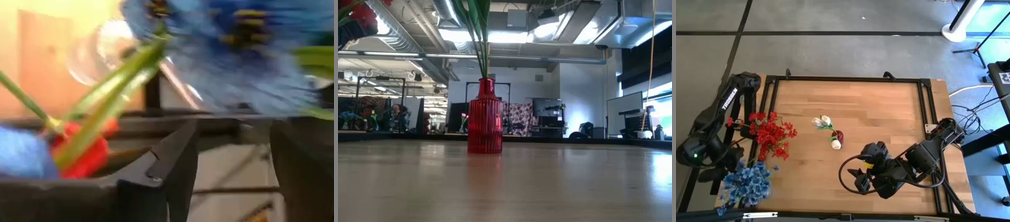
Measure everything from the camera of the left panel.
Q1. Say how the jaws should travel, in their own frame, to arrive at the blue blooms at (248, 24). I need it in m. Roughly is fine.
A1. Right 0.01 meters; up 0.05 meters; forward 0.00 meters

